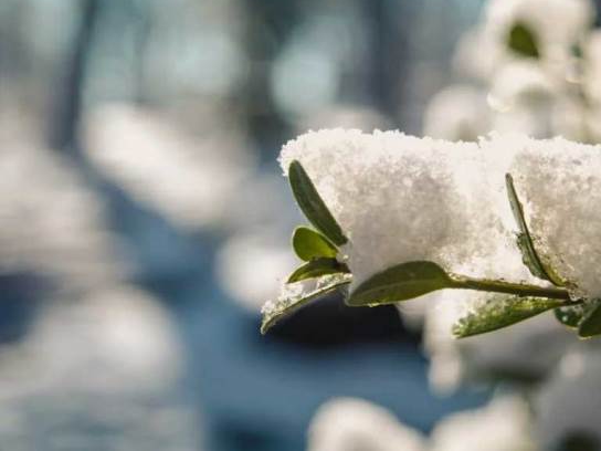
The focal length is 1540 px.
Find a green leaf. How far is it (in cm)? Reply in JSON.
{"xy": [502, 313], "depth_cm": 27.1}
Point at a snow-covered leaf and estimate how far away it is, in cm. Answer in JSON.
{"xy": [527, 240], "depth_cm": 24.4}
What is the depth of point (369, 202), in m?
0.246
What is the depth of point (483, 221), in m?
0.255
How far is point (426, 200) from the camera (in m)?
0.245
